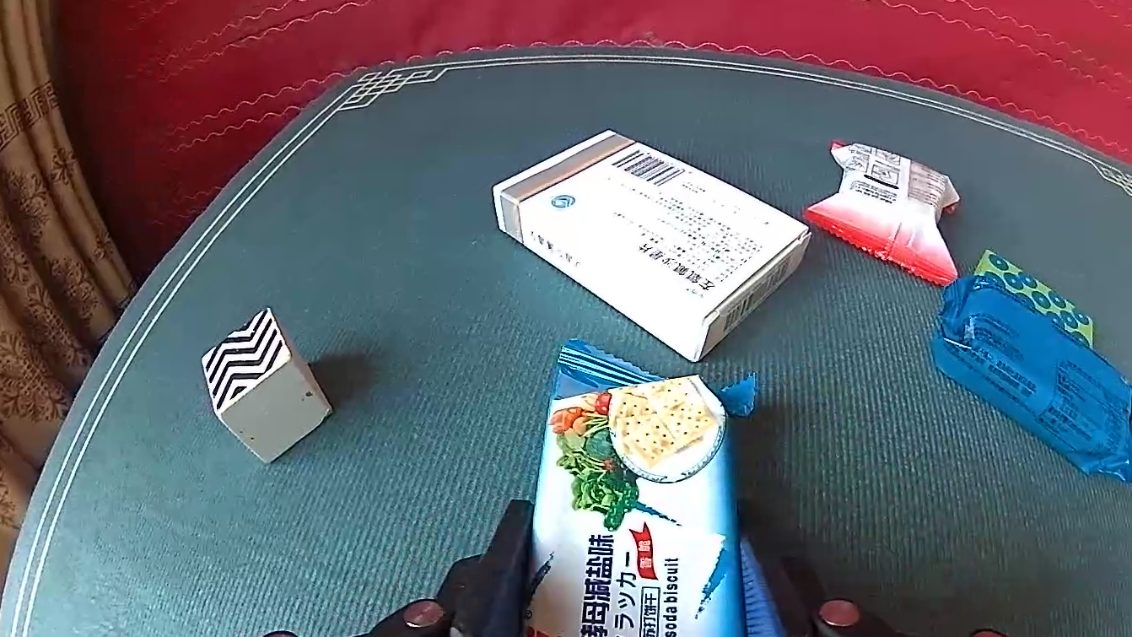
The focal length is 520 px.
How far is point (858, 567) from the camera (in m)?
0.122
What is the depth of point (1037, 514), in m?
0.126
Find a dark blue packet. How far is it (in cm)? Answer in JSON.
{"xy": [990, 344], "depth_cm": 14.0}
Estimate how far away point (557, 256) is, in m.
0.180
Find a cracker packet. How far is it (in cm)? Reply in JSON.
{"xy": [633, 614], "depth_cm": 9.4}
